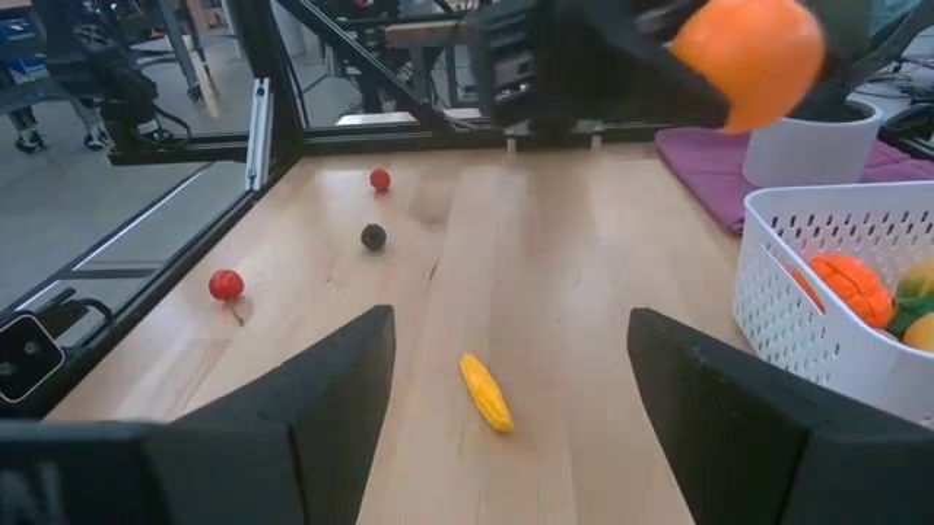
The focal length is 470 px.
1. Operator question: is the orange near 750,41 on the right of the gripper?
Yes.
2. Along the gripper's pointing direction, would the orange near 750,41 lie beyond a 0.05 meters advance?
Yes.
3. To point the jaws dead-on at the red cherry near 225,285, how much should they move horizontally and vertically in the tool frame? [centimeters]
The gripper should go 20.8 centimeters left and 10.0 centimeters down.
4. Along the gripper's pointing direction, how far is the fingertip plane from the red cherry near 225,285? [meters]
It's 0.257 meters.
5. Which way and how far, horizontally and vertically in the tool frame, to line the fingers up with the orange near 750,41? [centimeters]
The sideways and vertical offset from the gripper's axis to the orange near 750,41 is 10.1 centimeters right and 7.1 centimeters up.
